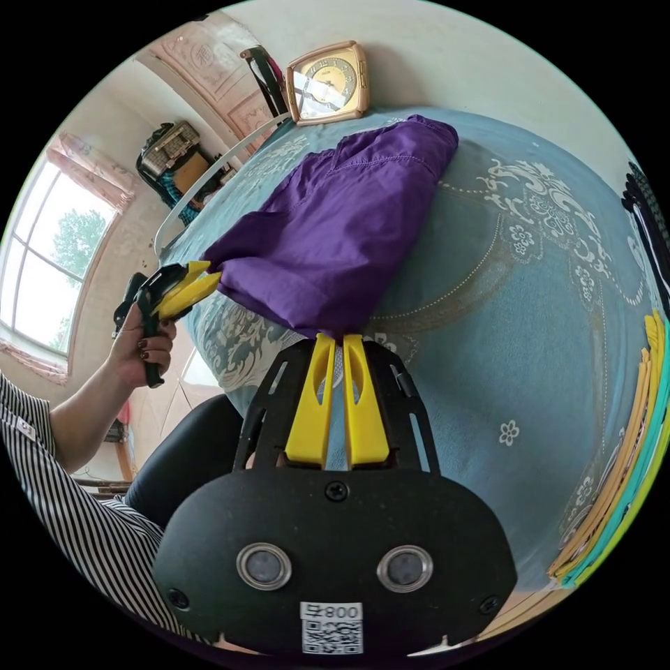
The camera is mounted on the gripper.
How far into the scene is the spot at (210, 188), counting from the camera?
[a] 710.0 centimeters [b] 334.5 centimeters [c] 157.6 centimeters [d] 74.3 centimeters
c
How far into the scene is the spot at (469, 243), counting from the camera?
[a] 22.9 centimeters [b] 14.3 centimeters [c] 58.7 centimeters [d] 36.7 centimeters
a
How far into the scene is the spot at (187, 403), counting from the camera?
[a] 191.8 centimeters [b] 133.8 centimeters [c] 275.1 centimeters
b
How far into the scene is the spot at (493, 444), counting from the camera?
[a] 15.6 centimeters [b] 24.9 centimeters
a
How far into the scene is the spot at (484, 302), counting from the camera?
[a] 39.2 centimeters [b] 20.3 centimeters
b
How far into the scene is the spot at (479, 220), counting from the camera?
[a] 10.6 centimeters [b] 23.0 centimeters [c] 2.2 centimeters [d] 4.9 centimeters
b
